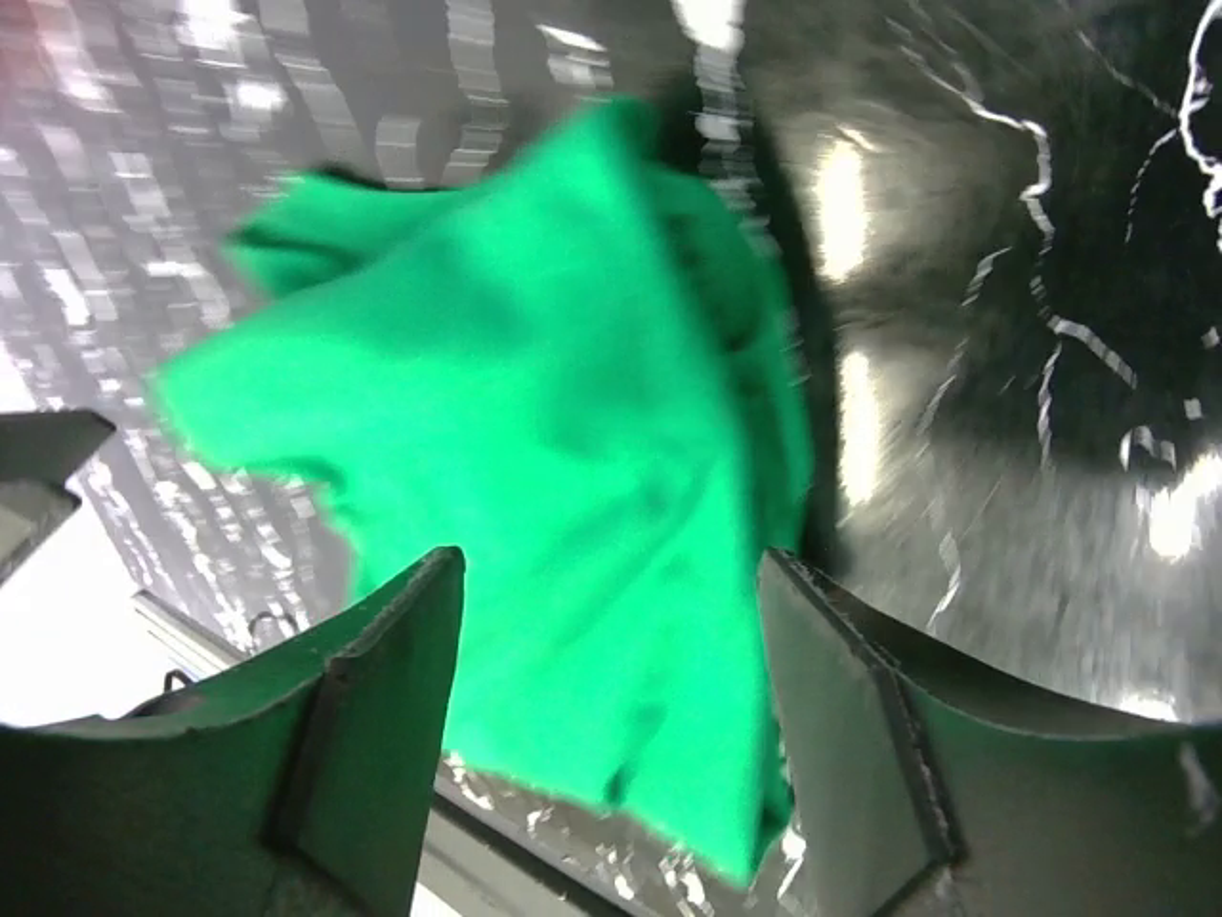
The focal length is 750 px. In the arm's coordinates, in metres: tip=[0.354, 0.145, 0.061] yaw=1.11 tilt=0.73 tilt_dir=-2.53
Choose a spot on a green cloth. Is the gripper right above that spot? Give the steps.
Green cloth: at (527, 367)
Going straight down, the gripper lands at: (700, 491)
Offset right in the image ≈ -0.038 m
Offset up in the image ≈ 0.026 m
Image right, in the arm's axes = (cos(yaw), sin(yaw)) = (cos(1.11), sin(1.11)) = (0.445, 0.896)
Image up, in the arm's axes = (-sin(yaw), cos(yaw)) = (-0.896, 0.445)
Move = offset right · image right + offset up · image up = -0.038 · (0.445, 0.896) + 0.026 · (-0.896, 0.445) = (-0.040, -0.022) m
Target = tip + move = (0.354, 0.145) + (-0.040, -0.022) = (0.314, 0.123) m
Length of the move = √((-0.040)² + (-0.022)²) = 0.046 m
Lined up (within 0.02 m)? 0.046 ≥ 0.02, so no
